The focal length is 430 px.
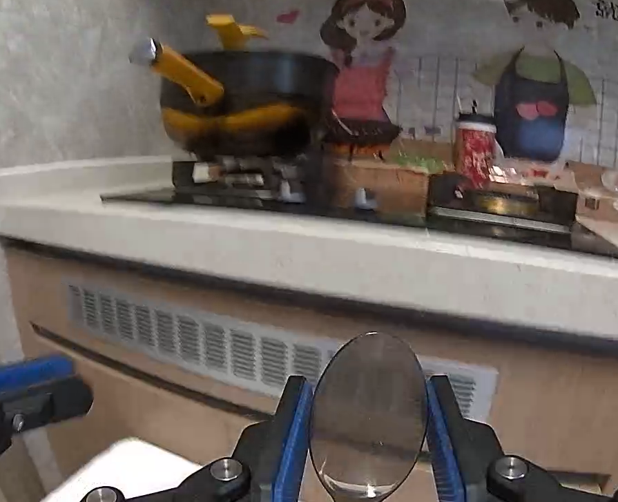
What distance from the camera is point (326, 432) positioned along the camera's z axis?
11.9cm

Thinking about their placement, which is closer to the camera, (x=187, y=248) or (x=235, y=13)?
(x=187, y=248)

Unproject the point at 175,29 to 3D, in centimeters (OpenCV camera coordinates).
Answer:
(-35.8, -56.7, 95.2)

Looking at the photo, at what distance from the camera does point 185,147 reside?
68.3 cm

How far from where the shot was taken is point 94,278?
53.0 cm

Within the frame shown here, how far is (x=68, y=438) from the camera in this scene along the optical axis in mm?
678

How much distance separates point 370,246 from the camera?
343 mm

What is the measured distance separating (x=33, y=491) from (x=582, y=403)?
100.1cm

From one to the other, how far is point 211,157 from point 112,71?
396mm

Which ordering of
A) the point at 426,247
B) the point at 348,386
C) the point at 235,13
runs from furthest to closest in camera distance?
the point at 235,13, the point at 426,247, the point at 348,386

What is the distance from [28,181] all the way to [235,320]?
1.764ft

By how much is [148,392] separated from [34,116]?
54.9cm

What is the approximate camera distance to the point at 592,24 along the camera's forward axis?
664mm

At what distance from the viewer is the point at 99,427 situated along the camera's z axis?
2.000ft

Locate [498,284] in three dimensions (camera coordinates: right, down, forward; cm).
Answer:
(14.7, 2.5, 30.6)

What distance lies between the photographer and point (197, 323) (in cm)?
46.5

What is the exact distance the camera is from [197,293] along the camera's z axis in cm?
45.8

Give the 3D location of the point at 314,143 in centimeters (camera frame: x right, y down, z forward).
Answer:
(0.7, -18.6, 72.4)

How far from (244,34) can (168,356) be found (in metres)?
0.480

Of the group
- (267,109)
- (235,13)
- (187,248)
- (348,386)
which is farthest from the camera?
(235,13)

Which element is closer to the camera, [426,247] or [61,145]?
[426,247]

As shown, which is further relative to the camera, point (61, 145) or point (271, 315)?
point (61, 145)

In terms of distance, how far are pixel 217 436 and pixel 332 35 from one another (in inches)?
33.79
